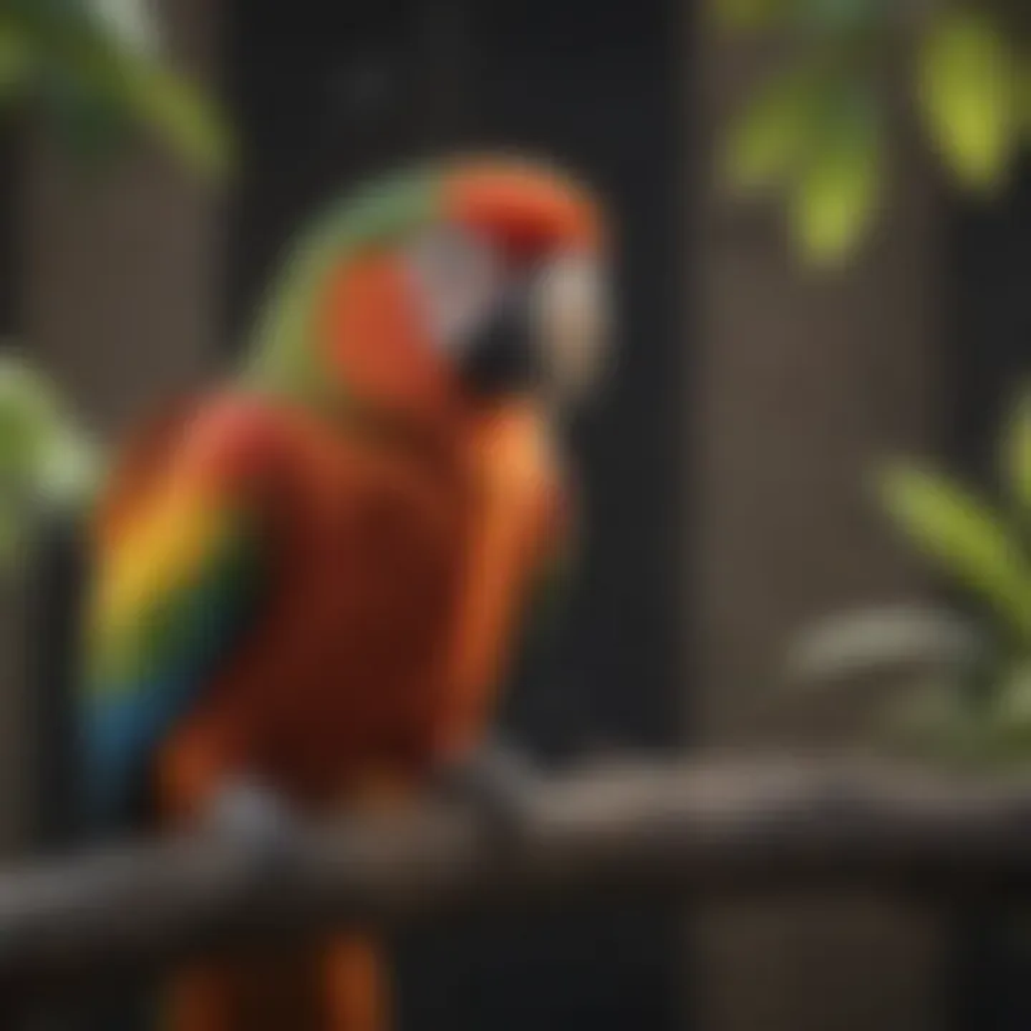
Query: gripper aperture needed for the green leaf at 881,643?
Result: Roughly 0.1 feet.
